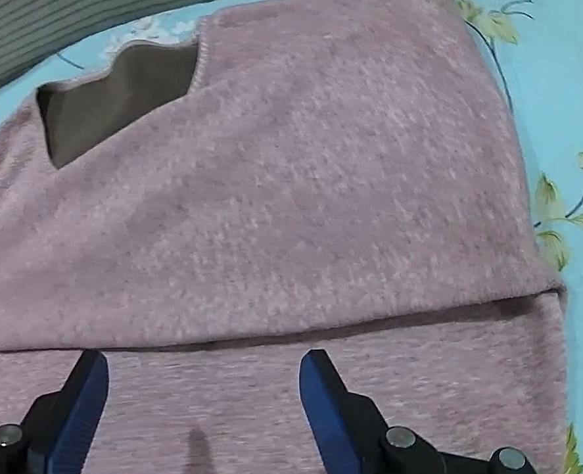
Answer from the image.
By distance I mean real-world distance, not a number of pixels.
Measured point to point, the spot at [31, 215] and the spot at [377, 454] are 26.1cm apart.
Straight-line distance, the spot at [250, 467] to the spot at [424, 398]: 7.8cm.
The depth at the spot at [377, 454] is 7.4cm.
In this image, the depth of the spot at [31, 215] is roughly 23.5cm.
